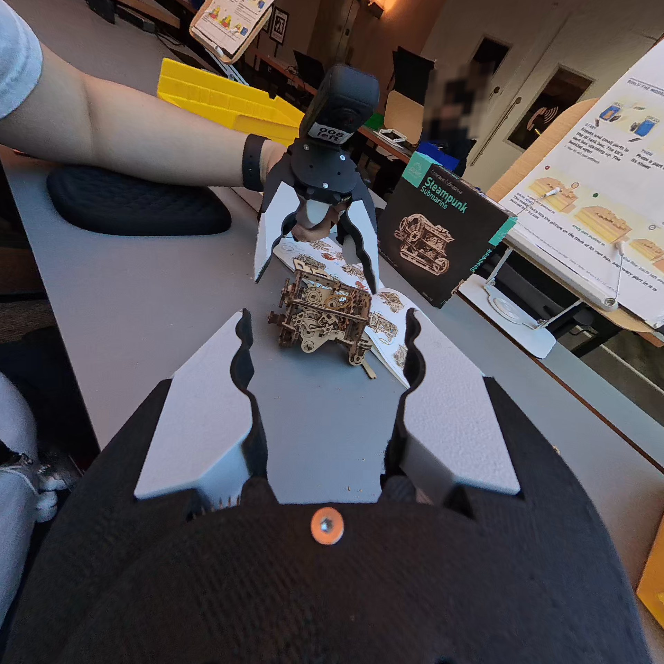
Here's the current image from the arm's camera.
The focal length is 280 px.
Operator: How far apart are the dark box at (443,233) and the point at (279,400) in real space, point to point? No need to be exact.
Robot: 15 in
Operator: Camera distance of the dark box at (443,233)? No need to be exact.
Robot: 17 in
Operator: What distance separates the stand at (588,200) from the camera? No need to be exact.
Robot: 17 in
